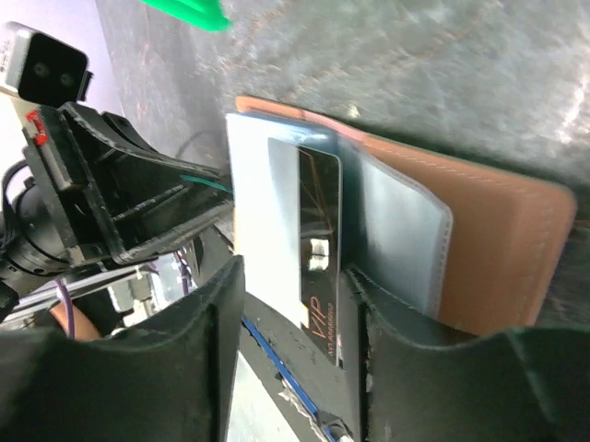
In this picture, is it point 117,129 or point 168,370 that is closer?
point 168,370

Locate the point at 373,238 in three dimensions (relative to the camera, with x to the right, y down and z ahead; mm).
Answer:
(26, 5, 117)

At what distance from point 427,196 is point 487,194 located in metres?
0.014

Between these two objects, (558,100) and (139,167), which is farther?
(139,167)

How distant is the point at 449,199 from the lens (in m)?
0.092

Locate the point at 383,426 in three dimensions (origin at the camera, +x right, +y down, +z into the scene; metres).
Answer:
(0.020, 0.044, 0.078)

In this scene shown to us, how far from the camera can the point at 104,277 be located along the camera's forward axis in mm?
710

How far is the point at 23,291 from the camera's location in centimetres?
24.9

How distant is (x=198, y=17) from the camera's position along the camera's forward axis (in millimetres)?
121

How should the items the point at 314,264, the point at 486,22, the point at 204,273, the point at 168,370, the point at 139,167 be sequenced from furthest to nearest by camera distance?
the point at 204,273 → the point at 139,167 → the point at 314,264 → the point at 486,22 → the point at 168,370

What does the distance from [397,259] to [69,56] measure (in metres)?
0.254

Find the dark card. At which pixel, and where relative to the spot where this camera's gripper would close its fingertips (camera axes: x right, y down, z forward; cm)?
(320,239), offset (1.2, -1.1, -1.4)

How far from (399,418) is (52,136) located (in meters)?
0.224

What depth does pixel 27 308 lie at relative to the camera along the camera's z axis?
25.24 inches

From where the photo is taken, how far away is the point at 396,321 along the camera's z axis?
8.2cm

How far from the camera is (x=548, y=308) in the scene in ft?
0.288

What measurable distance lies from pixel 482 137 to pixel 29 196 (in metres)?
0.253

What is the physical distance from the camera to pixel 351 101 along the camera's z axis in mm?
125
